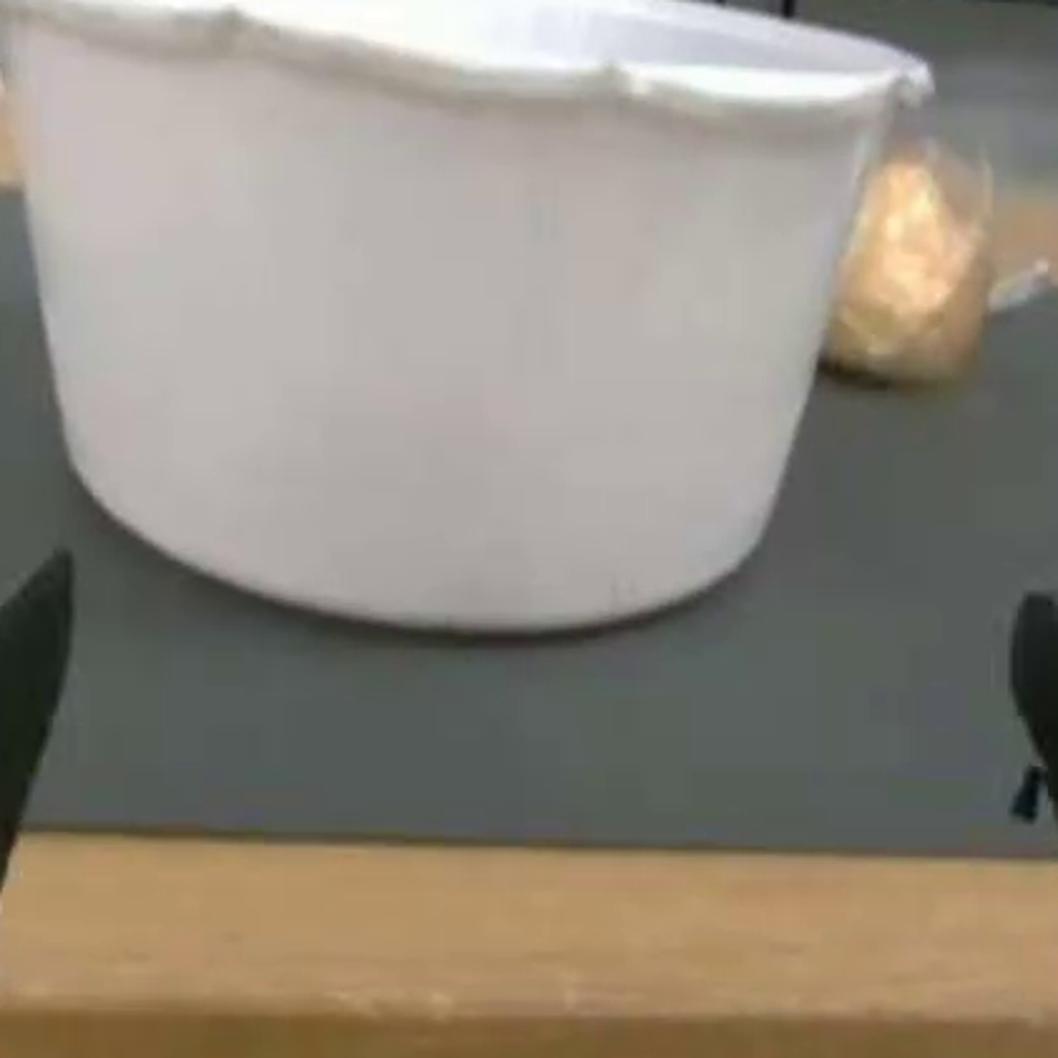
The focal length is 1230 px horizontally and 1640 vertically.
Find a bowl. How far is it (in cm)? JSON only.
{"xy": [418, 277], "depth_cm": 24.0}
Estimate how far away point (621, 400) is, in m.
0.267
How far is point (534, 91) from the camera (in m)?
0.220
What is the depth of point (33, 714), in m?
0.120
